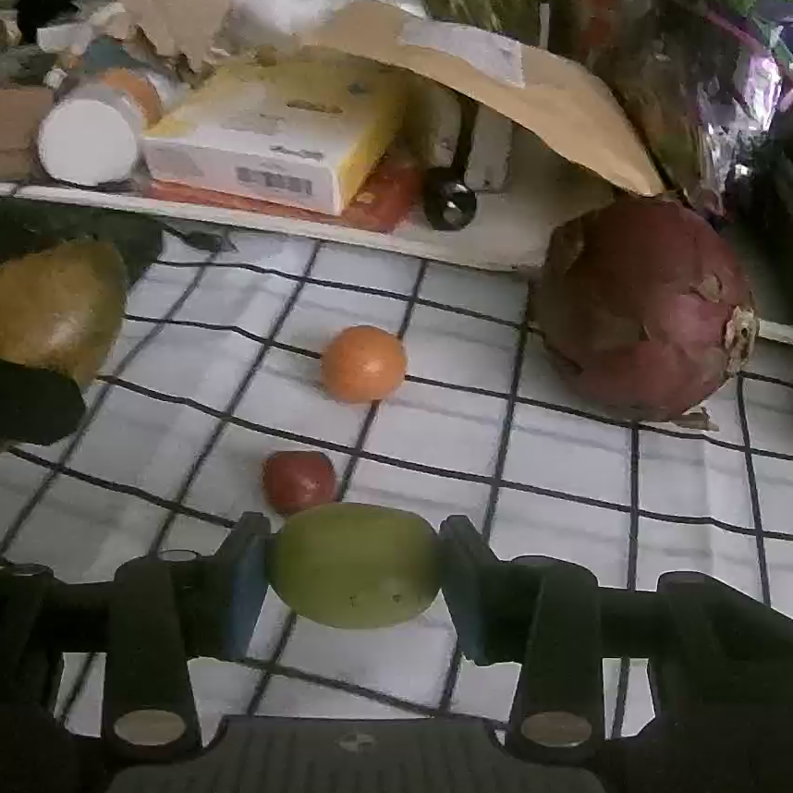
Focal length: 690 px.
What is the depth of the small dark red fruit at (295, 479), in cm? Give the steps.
Actual size ≈ 2.3 cm
Opposite edges: (261, 490), (334, 468)
Size in pixels = √((334 - 261)² + (490 - 468)²) = 76 px
Depth = focal length · actual size / size in pixels = 690 · 2.3 / 76 = 20.9 cm
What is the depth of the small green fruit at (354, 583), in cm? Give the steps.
Actual size ≈ 2.5 cm
Opposite edges: (354, 504), (354, 629)
Size in pixels = 629 - 504 = 125 px
Depth = focal length · actual size / size in pixels = 690 · 2.5 / 125 = 13.8 cm
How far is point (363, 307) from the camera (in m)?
0.280
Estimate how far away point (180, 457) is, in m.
0.223
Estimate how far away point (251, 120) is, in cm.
33.0
